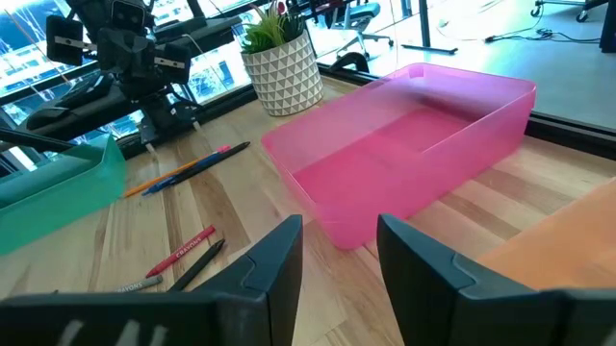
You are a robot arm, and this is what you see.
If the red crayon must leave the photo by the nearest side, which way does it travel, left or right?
left
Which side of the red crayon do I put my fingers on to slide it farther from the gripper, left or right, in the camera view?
right
